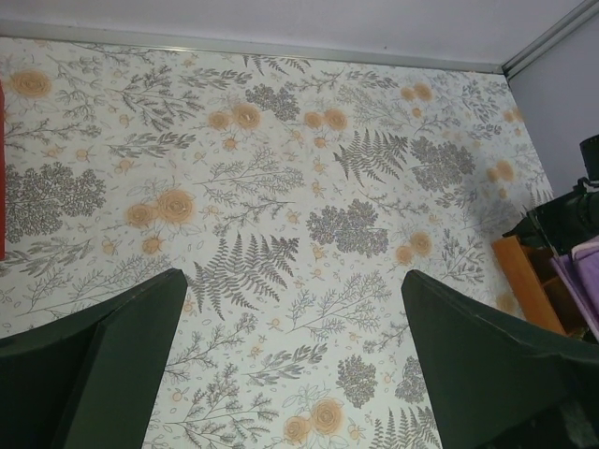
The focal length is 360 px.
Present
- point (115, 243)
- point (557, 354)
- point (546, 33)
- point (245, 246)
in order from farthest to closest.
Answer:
point (546, 33) → point (245, 246) → point (115, 243) → point (557, 354)

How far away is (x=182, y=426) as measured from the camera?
0.38 m

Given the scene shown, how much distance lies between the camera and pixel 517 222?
26.25 inches

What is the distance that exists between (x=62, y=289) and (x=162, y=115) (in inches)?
9.62

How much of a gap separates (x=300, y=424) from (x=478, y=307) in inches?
15.15

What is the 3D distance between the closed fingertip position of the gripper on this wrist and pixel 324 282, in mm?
344

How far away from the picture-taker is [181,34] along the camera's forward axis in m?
0.52

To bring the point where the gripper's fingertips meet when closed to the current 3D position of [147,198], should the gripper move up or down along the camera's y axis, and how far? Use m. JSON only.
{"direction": "up", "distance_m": 0.056}

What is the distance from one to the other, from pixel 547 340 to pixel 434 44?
75.3cm

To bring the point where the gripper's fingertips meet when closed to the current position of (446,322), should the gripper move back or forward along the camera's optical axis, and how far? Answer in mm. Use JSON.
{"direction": "back", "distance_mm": 42}

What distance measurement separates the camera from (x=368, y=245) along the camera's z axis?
0.53 meters

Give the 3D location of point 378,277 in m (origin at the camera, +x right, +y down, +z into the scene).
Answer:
(0.110, 0.068, 0.521)

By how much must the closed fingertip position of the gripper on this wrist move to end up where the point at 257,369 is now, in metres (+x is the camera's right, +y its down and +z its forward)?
(-0.047, 0.144, 0.274)

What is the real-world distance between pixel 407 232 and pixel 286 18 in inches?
14.78

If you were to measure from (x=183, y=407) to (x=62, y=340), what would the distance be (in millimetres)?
358

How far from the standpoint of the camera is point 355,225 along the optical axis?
0.53 meters

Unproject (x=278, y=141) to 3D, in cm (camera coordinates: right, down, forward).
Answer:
(-3.4, -12.8, 52.9)

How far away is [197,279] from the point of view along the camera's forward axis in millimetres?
429

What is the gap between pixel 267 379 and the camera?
0.42 metres

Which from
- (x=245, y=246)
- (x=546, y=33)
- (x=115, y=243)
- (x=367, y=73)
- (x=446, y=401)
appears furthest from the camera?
(x=546, y=33)

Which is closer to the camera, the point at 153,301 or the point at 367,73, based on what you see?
the point at 153,301

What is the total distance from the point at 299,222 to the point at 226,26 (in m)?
0.31

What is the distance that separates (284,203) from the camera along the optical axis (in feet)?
1.65

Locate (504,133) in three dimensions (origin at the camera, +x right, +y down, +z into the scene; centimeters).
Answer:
(41.5, -19.7, 73.6)

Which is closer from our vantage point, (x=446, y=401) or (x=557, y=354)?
(x=557, y=354)

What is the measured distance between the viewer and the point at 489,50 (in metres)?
0.76

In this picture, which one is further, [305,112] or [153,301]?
[305,112]
